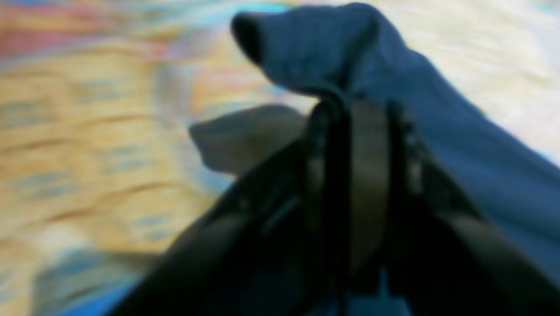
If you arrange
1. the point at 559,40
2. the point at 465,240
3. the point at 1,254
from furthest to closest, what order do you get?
the point at 559,40
the point at 1,254
the point at 465,240

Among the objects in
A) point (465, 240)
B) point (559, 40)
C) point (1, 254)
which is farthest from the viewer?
point (559, 40)

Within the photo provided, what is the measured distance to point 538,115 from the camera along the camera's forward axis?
19.8cm

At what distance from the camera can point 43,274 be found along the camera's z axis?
17.4 centimetres

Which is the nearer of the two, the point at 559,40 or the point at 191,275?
the point at 191,275

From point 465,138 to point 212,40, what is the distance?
11.3cm

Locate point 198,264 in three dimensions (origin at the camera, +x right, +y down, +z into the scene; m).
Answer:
(-0.012, 0.016, 0.074)

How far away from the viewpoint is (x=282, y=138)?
0.609ft

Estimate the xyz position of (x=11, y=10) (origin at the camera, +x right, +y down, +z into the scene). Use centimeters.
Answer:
(-10.2, -5.7, 19.6)

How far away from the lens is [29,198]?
0.588 ft

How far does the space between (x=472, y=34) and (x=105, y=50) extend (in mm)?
160

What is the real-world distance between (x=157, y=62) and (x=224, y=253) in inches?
5.29

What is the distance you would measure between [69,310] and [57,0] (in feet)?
0.389

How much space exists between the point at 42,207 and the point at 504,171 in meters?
0.178

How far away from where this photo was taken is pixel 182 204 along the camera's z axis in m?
0.181

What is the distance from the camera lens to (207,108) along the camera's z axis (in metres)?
0.190

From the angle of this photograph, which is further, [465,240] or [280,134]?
[280,134]

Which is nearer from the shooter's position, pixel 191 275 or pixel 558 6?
pixel 191 275

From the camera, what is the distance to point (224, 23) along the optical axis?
0.199 meters

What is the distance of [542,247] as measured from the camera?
17.5 centimetres

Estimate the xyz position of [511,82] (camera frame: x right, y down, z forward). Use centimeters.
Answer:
(10.9, -3.6, 20.1)

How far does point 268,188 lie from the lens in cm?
9.2

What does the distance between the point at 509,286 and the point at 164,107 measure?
154 mm
